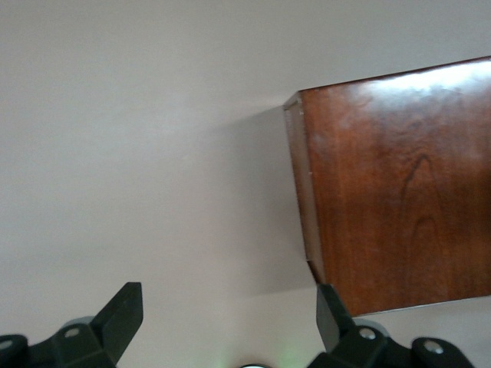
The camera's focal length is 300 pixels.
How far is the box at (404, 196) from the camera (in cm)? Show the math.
Physical size: about 33.8 cm
Edges: (386, 76), (421, 304)
Apparent size = sqrt((421 - 386)^2 + (304 - 76)^2) = 231 px
Depth = focal length * physical size / apparent size = 300 * 33.8 / 231 = 43.9 cm
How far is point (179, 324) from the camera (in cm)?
69.5
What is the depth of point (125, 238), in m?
0.661
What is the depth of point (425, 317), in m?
0.676
